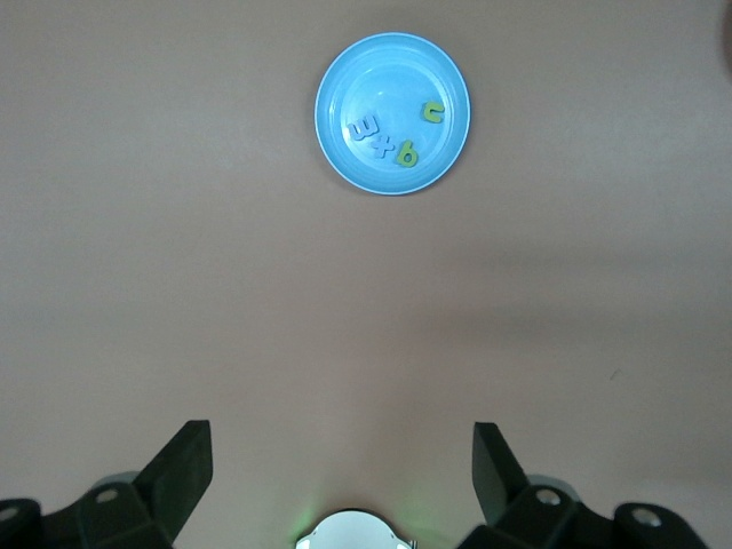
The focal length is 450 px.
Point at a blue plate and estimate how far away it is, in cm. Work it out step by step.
Pixel: (392, 102)
Opposite edges: (392, 33), (392, 193)
Span in pixels = 193 − 33 = 160 px
True span ≈ 19.8 cm
Depth = focal length × true span / span in pixels = 450 × 19.8 / 160 = 55.7 cm
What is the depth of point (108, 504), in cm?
10.1
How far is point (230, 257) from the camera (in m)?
0.635
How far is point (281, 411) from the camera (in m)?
0.680
